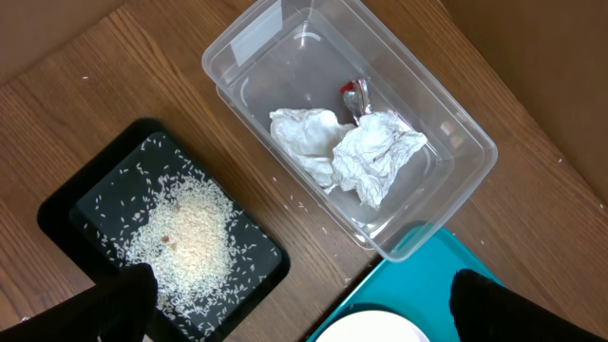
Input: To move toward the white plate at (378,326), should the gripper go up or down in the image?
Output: down
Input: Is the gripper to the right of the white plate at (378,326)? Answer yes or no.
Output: no
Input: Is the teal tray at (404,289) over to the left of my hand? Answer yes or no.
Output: no
